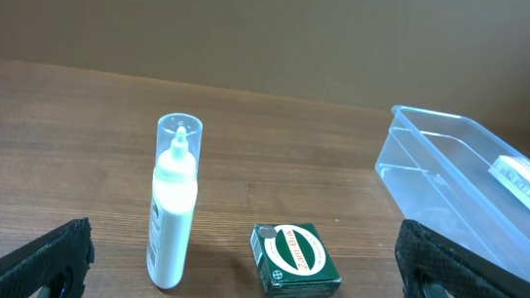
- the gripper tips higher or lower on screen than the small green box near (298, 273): Higher.
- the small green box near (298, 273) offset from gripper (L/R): Right 44 mm.
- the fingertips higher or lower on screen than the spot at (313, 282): Higher.
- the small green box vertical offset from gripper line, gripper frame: Down 154 mm.
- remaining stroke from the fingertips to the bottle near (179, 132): 102 mm.
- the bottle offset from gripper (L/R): Left 41 mm.
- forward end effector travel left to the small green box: 109 mm.
